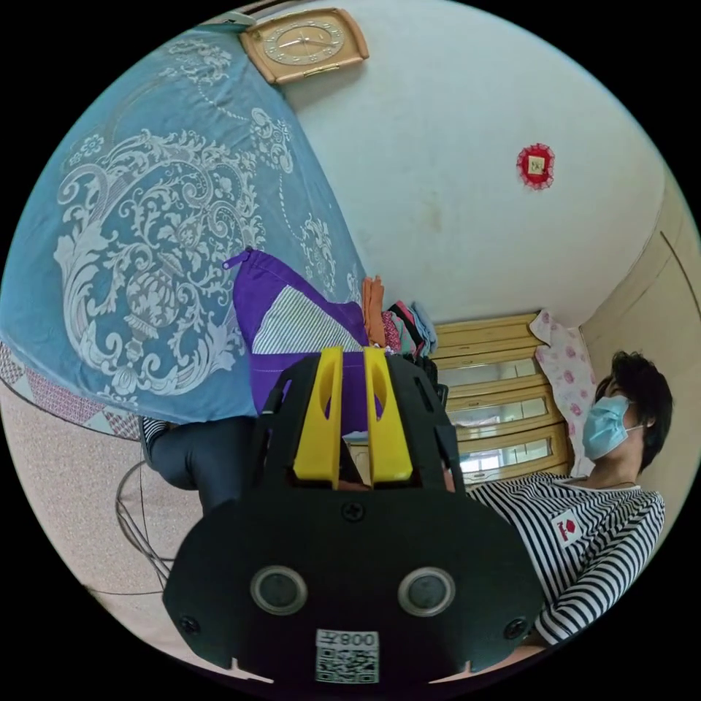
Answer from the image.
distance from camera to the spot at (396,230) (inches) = 43.4
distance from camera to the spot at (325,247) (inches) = 29.0
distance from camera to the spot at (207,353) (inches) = 9.7
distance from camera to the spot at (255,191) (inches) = 13.8
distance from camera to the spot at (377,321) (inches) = 49.0
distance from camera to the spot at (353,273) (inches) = 42.5
